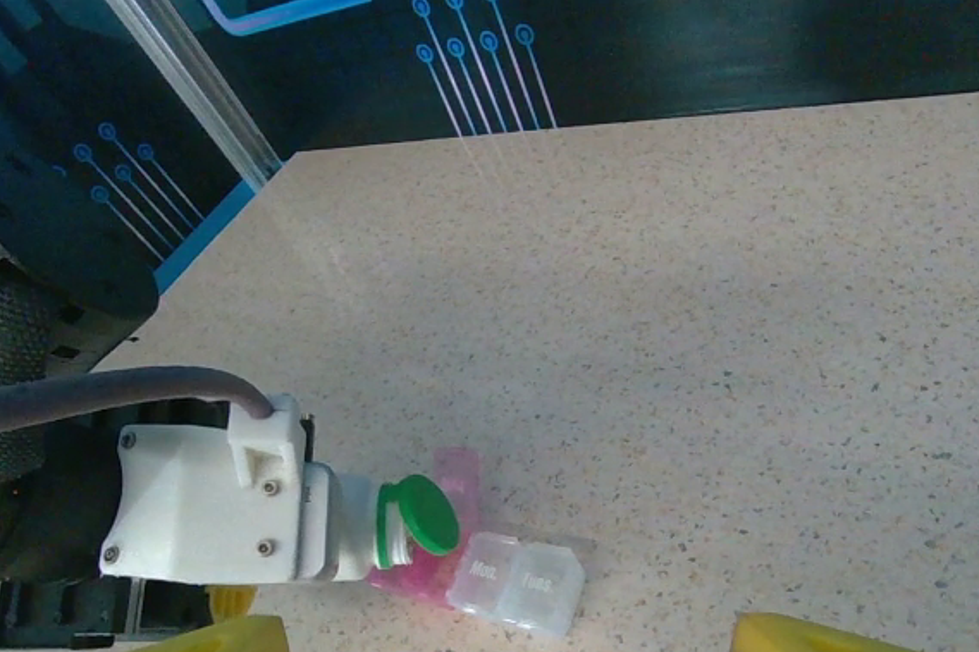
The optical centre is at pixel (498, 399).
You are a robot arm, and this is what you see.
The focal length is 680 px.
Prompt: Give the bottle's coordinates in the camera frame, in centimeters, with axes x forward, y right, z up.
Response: 26.1, -5.9, -5.1

